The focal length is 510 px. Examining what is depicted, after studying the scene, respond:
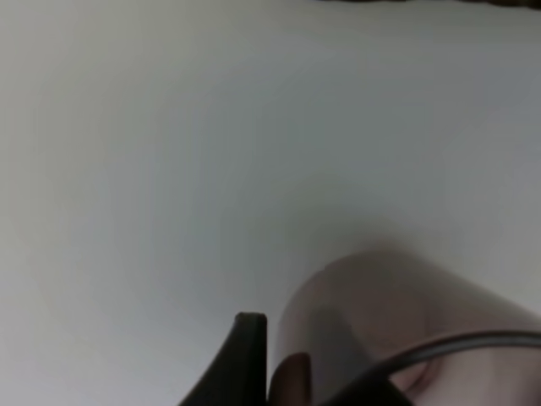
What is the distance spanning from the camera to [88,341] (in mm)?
171

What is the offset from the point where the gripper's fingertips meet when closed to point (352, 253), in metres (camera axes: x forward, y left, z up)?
(0.044, -0.022, 0.015)

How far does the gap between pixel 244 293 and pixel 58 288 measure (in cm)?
6.1

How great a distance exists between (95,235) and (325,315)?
0.260ft

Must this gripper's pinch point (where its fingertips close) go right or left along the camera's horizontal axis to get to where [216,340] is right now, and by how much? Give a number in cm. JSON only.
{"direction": "left", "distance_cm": 2.3}

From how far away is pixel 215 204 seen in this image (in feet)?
0.549

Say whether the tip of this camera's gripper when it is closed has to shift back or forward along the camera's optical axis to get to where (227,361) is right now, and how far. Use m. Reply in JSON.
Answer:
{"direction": "back", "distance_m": 0.028}

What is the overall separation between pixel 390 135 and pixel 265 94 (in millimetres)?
43

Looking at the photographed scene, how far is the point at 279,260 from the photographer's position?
0.552 feet

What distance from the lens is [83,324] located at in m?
0.170

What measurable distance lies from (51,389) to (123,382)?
2.4cm

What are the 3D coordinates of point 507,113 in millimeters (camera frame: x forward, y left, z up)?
(164, -74, 29)

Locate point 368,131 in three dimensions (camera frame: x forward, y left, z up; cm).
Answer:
(16.5, -3.0, 2.4)

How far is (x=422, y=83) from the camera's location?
0.538 feet

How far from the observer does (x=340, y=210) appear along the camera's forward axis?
6.57 inches

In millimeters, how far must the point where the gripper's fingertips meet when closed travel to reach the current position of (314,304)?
44

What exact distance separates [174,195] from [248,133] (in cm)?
3.1

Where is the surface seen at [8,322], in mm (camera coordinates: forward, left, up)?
(171, 88, -38)

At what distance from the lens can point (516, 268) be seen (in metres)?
0.167

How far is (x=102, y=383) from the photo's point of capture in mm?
171

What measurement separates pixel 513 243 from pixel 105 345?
0.137 meters

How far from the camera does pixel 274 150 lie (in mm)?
166
